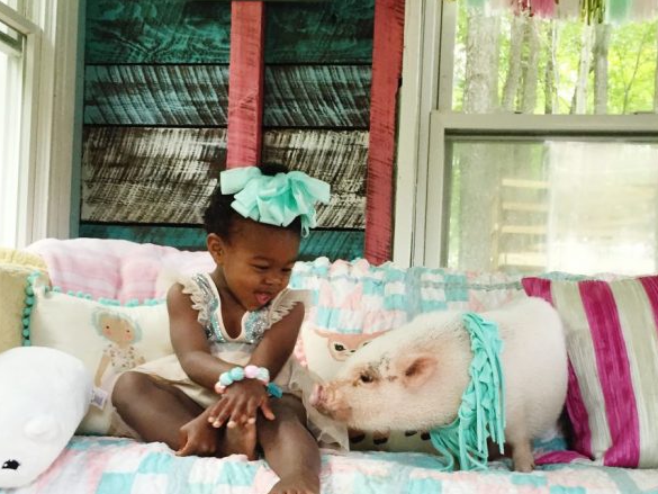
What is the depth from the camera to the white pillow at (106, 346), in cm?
159.4
